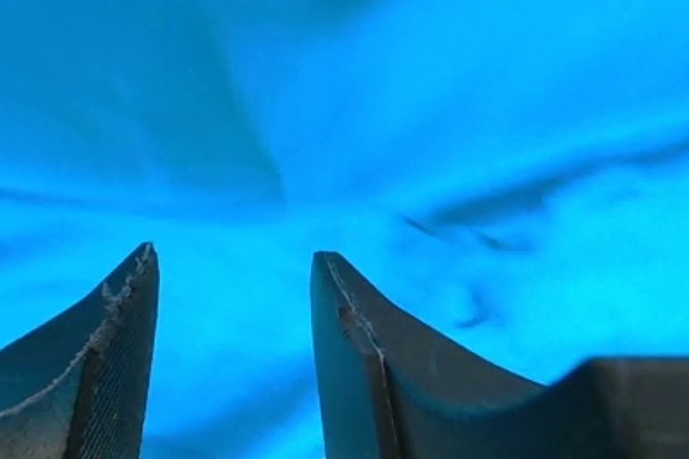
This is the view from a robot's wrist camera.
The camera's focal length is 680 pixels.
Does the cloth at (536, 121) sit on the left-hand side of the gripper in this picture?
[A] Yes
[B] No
B
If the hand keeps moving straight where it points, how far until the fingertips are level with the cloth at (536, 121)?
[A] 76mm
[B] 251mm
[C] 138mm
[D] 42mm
D
